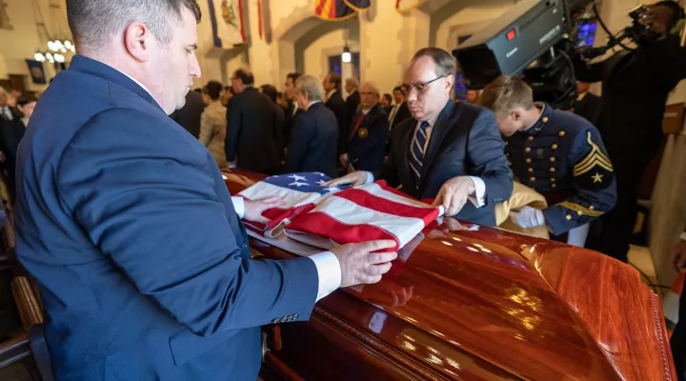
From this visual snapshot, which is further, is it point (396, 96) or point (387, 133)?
point (396, 96)

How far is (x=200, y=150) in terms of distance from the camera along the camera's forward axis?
0.68 m

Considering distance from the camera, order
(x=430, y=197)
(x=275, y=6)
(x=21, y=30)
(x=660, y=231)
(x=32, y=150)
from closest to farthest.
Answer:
(x=32, y=150) → (x=430, y=197) → (x=660, y=231) → (x=275, y=6) → (x=21, y=30)

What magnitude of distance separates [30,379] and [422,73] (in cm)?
177

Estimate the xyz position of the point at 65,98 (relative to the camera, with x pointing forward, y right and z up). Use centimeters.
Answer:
(62, -49, 16)

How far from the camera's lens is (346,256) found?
2.63 ft

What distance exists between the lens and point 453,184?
1.25 meters

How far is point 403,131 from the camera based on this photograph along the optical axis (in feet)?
6.19

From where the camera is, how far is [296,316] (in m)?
0.72

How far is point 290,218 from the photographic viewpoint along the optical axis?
1128mm

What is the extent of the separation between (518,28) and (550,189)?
3.05 ft

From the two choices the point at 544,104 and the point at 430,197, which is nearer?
the point at 430,197

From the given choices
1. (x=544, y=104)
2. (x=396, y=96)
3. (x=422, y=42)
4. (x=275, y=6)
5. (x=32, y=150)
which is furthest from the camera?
(x=275, y=6)

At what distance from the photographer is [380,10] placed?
24.5 ft

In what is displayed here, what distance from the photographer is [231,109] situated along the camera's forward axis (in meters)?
3.85

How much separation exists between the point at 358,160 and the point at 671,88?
2678mm

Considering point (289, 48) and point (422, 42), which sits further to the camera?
point (289, 48)

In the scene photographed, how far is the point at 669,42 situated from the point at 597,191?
1.42 meters

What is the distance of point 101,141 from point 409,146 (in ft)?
4.75

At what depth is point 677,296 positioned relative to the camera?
1.79 m

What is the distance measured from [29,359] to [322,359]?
850mm

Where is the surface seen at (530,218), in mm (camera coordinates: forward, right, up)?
(1771, 947, -142)

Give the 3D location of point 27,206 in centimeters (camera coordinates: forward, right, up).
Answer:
(65, -59, -3)
